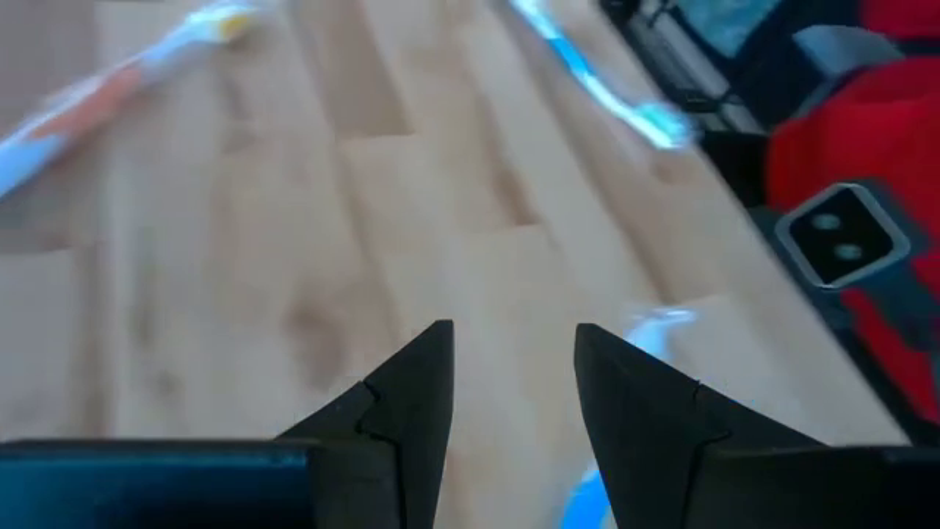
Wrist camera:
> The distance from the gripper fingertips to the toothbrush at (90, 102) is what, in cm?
20.5
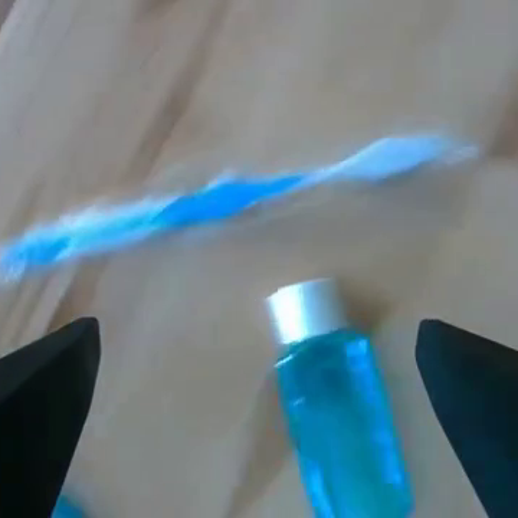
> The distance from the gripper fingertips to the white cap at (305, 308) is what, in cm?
6.9
